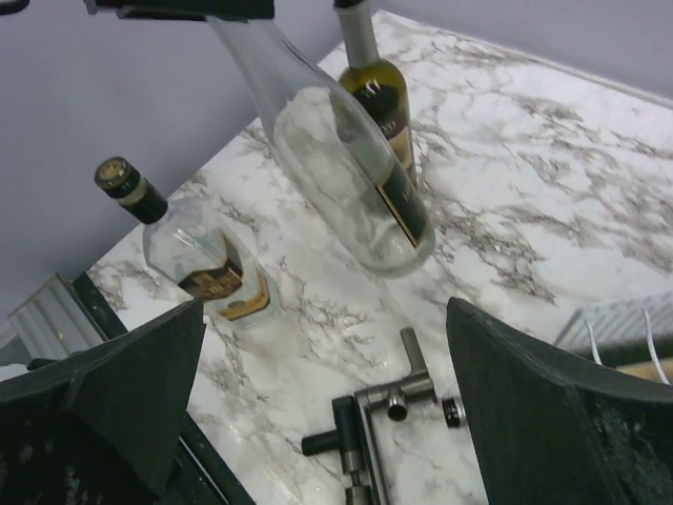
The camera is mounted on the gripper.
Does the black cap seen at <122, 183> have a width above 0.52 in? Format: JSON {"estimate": true}
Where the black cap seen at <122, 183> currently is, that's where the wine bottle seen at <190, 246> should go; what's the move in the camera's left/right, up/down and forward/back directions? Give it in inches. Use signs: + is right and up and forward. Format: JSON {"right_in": -1.2, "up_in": 1.8, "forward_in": -2.3}
